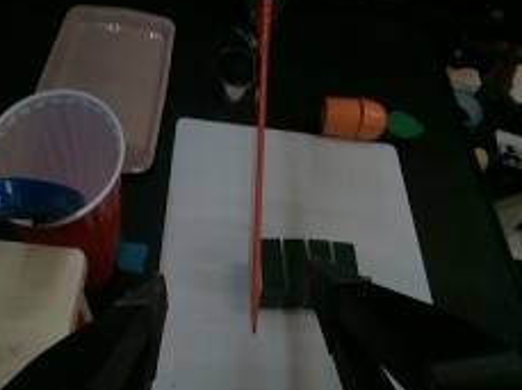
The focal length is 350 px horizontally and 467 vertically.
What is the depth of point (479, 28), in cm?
62.7
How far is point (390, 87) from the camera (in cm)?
53.6
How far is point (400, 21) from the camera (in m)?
0.628
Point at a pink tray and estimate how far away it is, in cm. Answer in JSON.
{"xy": [121, 58], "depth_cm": 50.1}
